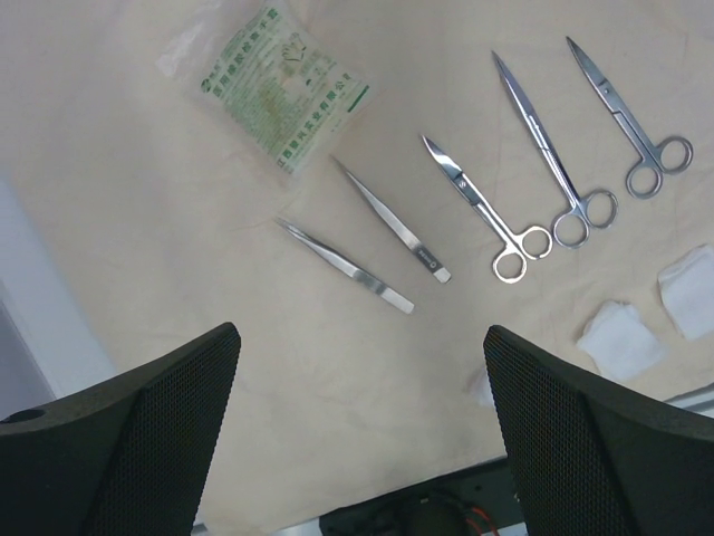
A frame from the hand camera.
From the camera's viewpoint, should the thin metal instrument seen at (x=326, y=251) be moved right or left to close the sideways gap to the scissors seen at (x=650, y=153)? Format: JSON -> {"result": "right"}
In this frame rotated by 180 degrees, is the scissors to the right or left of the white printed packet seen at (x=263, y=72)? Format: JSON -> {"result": "left"}
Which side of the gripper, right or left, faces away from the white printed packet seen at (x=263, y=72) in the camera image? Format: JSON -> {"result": "right"}
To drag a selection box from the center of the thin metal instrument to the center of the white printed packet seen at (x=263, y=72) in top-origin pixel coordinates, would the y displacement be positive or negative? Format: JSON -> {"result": "negative"}
